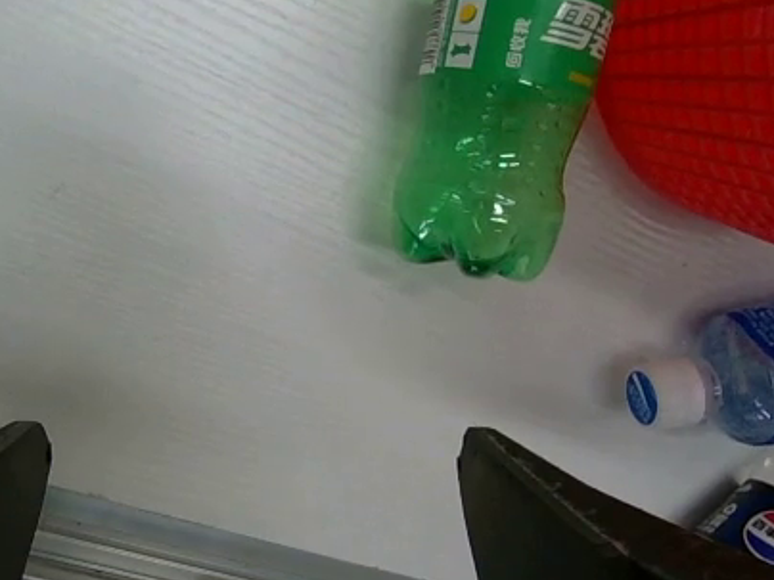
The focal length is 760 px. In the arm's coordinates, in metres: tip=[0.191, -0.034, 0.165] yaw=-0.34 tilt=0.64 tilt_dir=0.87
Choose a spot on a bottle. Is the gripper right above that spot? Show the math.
Bottle: at (523, 6)
Spot straight below the gripper: (166, 289)
Offset right in the image ≈ 0.108 m
Offset up in the image ≈ 0.097 m
Image right, in the arm's axes = (cos(yaw), sin(yaw)) = (cos(-0.34), sin(-0.34)) = (0.943, -0.333)
Image up, in the arm's axes = (-sin(yaw), cos(yaw)) = (0.333, 0.943)
Move = offset right * image right + offset up * image up = 0.108 * (0.943, -0.333) + 0.097 * (0.333, 0.943) = (0.134, 0.056) m
Target = tip + move = (0.191, -0.034) + (0.134, 0.056) = (0.325, 0.022) m
Length of the move = sqrt(0.134^2 + 0.056^2) = 0.145 m
Lined up (within 0.02 m)? 0.145 >= 0.02, so no
